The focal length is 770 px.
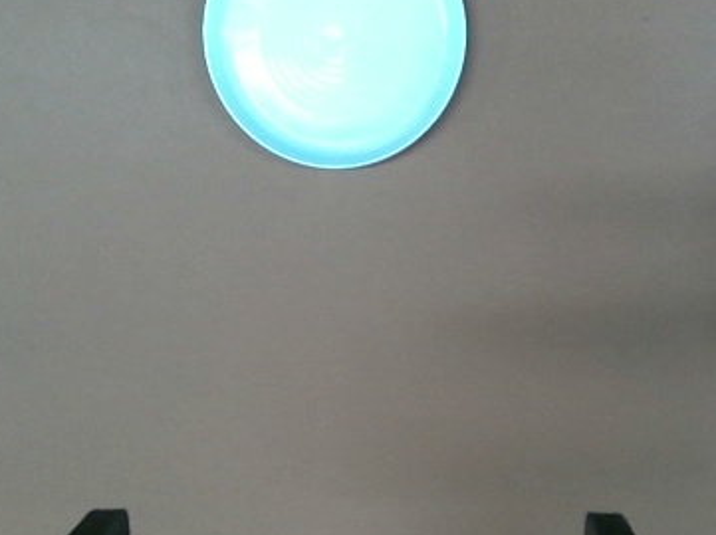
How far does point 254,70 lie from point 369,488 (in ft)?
1.111

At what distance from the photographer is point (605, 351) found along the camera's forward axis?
585 mm

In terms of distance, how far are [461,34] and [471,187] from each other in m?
0.110

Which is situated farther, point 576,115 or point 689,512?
point 689,512

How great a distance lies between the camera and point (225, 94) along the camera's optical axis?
1.818 ft

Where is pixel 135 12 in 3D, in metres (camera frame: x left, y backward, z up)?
(0.161, -0.567, 0.185)

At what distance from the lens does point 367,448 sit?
61.7 centimetres

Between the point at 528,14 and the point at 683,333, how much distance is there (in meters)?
0.268

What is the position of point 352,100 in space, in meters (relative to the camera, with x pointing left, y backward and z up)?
(0.004, -0.562, 0.122)

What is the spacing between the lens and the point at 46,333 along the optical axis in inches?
24.44

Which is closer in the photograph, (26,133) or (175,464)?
(26,133)

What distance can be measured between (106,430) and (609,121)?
0.462 metres

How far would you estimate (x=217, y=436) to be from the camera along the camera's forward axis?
626 mm

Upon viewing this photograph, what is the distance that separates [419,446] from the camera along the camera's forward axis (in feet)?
2.012

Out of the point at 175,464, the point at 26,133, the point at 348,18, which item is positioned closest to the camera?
the point at 348,18

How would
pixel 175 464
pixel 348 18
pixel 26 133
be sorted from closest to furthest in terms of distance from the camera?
1. pixel 348 18
2. pixel 26 133
3. pixel 175 464

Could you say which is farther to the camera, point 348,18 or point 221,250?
point 221,250

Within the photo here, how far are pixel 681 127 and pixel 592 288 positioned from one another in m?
0.135

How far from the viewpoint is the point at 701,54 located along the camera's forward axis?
0.538 metres

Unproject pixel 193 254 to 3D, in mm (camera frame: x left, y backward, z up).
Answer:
(125, -598, 10)

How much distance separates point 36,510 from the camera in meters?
0.652

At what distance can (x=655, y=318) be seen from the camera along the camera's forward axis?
0.577 m

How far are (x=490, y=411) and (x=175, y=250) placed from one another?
0.902 feet
